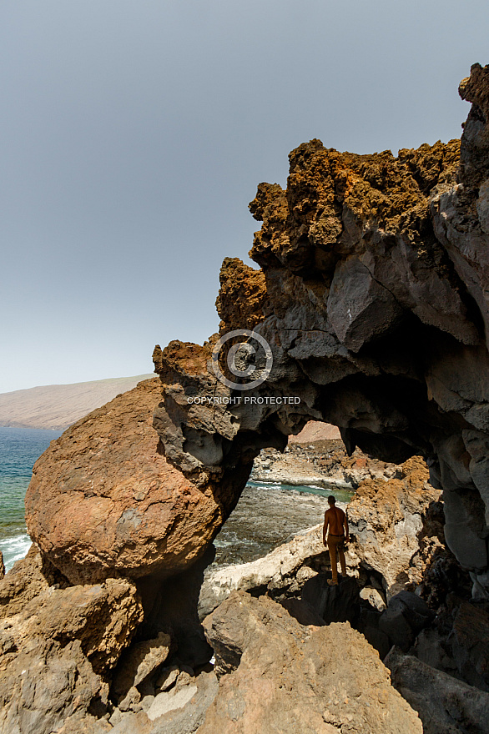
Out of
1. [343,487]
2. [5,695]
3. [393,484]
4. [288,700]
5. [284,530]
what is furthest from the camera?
[343,487]

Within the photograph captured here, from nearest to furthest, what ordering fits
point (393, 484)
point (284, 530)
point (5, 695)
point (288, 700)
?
point (288, 700) < point (5, 695) < point (393, 484) < point (284, 530)

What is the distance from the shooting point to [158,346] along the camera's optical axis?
25.0 ft

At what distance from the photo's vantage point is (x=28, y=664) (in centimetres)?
509

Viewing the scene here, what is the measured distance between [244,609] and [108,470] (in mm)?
3575

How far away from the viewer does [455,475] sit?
671 centimetres

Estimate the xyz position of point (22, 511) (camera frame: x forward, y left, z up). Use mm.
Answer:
(24750, 16094, -10477)

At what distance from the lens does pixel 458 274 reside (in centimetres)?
365

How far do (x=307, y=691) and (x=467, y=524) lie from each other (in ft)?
15.5

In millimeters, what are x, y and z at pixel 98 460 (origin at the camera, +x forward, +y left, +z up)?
(7117, 3030, -1936)

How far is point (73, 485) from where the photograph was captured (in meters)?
6.79

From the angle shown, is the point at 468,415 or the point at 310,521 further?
the point at 310,521

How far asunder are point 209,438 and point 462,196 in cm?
563

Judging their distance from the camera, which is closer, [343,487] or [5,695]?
[5,695]

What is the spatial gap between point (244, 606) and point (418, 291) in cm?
526

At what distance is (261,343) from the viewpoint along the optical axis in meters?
6.45

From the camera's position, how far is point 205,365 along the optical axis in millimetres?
7004

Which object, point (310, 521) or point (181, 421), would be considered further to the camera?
point (310, 521)

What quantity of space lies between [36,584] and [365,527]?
32.3 feet

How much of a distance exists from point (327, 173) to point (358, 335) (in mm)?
2228

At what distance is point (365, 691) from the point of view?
387 cm

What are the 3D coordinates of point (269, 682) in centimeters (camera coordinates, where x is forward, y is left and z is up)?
(406, -29, -375)

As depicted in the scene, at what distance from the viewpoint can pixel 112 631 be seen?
5875 mm
